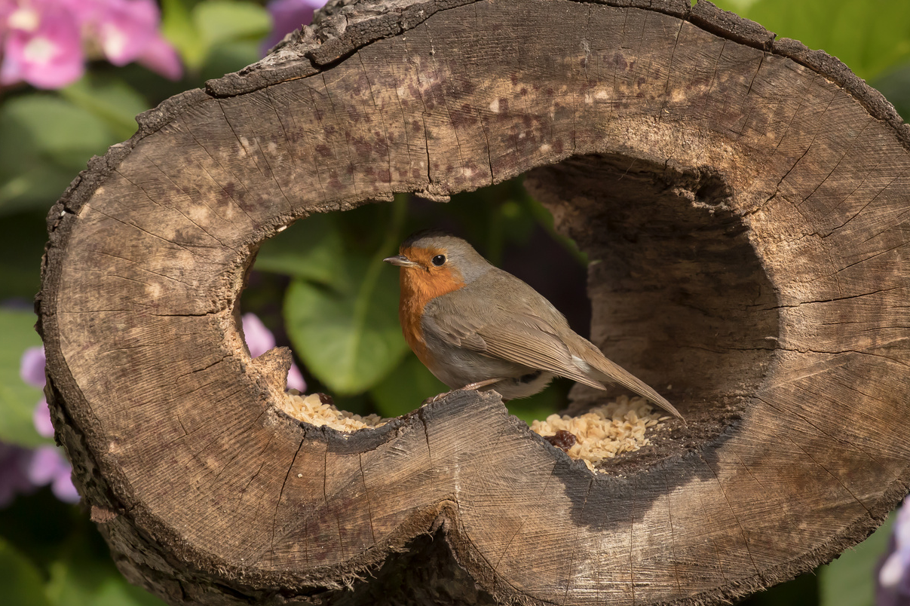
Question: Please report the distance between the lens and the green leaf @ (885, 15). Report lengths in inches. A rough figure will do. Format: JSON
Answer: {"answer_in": 24}

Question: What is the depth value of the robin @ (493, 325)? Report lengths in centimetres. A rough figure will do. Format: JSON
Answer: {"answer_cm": 49}

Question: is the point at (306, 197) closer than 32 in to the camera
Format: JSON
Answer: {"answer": true}

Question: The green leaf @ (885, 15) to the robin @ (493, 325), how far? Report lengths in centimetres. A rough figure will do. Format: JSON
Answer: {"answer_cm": 27}

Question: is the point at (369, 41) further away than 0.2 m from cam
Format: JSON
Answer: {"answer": true}

